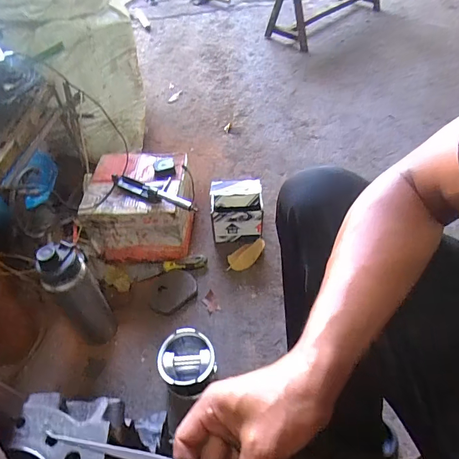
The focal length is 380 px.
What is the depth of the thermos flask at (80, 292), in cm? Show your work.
Edges: (49, 243), (99, 343)
True size ≈ 21.1 cm
Apparent size = √((99 - 49)² + (343 - 243)²) = 112 px
Depth = focal length × true size / apparent size = 380 × 21.1 / 112 = 71.6 cm
